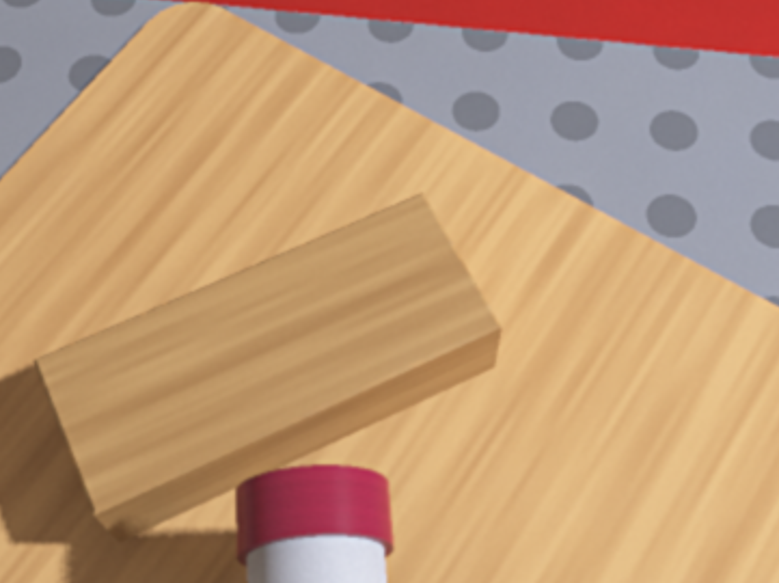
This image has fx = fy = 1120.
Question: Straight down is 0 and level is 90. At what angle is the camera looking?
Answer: 27°

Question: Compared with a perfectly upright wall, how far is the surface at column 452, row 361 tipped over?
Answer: 1°

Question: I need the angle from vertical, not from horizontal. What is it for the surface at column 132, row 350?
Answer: 90°

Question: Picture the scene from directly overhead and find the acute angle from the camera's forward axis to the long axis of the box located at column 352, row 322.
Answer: 66°

